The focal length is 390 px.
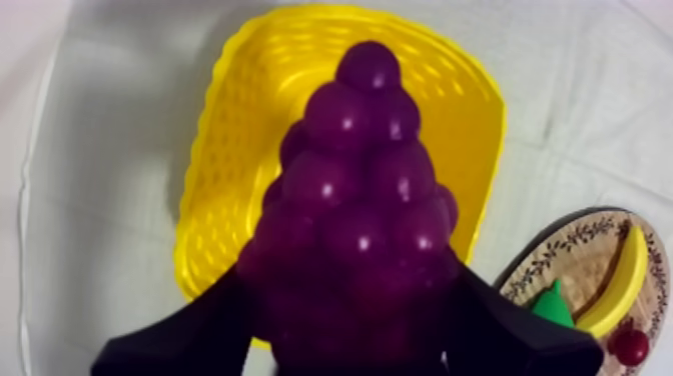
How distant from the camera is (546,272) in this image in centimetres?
36.4

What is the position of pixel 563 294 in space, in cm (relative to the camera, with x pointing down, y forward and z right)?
(11.8, 37.6, 25.9)

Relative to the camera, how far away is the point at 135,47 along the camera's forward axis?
324 mm

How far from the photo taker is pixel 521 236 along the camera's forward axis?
1.196 ft

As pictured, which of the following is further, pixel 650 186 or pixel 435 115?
pixel 650 186

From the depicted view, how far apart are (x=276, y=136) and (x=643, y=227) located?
437 millimetres

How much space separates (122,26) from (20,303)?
1.173 ft

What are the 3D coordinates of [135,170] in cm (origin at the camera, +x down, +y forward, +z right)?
(-2.0, 33.9, -19.4)

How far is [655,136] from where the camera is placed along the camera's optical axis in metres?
0.358

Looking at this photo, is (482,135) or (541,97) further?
(541,97)

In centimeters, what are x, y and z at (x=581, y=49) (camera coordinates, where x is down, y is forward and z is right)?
(-15.6, 34.2, 26.9)

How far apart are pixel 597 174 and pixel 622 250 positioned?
0.103 metres

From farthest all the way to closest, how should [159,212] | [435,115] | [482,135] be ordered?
[159,212], [435,115], [482,135]

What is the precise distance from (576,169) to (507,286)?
5.78 inches

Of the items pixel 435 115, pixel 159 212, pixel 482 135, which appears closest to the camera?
pixel 482 135

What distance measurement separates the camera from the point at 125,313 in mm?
357

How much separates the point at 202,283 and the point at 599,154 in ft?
1.357

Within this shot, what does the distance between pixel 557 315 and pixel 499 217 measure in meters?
0.125

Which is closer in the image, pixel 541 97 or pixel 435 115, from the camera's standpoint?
pixel 435 115

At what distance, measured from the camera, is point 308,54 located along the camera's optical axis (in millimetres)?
304

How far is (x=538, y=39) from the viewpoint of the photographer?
1.115 feet

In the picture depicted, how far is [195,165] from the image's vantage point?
0.231 metres

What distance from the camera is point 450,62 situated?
24.7 centimetres
